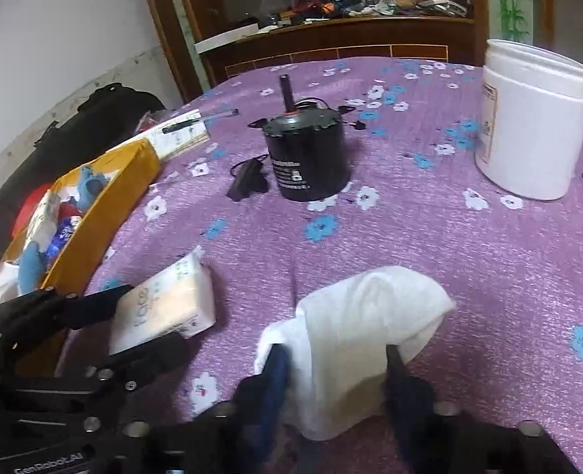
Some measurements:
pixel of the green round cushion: not in the image
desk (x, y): 494,272
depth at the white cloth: 11.6 centimeters
